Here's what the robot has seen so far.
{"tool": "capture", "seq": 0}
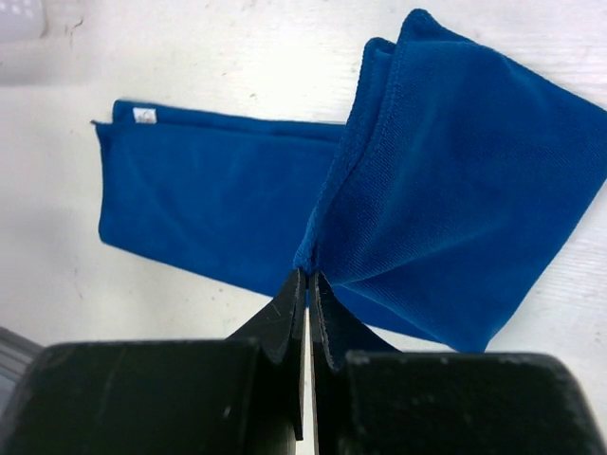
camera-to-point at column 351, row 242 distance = 6.3 inches.
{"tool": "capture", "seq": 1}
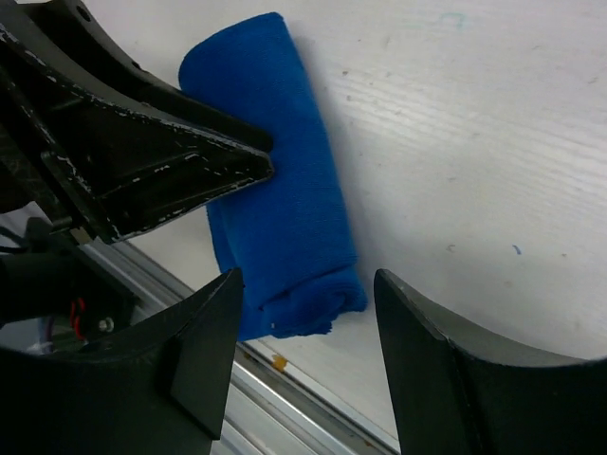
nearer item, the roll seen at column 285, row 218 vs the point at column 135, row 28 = The roll seen at column 285, row 218.
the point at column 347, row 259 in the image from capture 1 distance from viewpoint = 7.7 inches.
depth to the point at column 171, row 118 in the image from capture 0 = 13.4 inches.
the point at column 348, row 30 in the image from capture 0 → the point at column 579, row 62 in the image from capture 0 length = 5.7 inches.
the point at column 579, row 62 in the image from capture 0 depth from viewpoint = 8.4 inches.
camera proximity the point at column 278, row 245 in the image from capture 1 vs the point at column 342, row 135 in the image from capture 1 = The point at column 278, row 245 in the image from capture 1.
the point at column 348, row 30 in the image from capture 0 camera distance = 10.2 inches.
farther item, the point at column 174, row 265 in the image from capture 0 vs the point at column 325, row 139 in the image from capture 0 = The point at column 174, row 265 in the image from capture 0.
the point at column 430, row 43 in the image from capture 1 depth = 8.0 inches.
